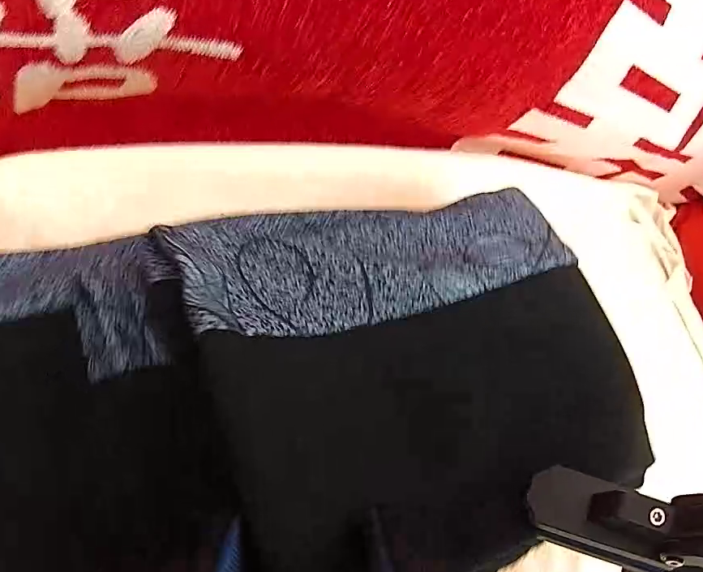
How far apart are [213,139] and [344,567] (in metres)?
0.212

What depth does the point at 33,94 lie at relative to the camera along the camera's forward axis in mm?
185

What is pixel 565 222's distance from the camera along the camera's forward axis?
0.352 m

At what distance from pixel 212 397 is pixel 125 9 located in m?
0.164

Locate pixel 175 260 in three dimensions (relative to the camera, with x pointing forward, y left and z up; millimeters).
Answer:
(158, 57, 10)

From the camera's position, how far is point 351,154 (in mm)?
275

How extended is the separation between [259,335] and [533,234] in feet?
0.482

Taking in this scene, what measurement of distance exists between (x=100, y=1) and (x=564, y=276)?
23.5 centimetres

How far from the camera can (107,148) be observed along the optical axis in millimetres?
219

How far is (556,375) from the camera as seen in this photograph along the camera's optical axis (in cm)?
18.3

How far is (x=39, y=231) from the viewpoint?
0.192 meters

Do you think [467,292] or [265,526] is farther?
[467,292]

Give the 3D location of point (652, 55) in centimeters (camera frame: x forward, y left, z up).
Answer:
(26.1, -19.6, 16.0)

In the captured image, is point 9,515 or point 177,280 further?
point 177,280

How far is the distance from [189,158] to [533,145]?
0.765 ft

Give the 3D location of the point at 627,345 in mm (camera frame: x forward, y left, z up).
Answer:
(328, -204, -34)

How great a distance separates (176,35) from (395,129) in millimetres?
138

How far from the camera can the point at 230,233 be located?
17.3 cm

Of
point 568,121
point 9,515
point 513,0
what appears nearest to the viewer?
point 9,515

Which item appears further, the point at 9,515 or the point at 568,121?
the point at 568,121

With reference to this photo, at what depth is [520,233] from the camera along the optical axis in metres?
0.228

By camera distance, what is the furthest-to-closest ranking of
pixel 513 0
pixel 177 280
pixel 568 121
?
pixel 568 121 → pixel 513 0 → pixel 177 280

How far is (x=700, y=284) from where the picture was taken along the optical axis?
0.412 m
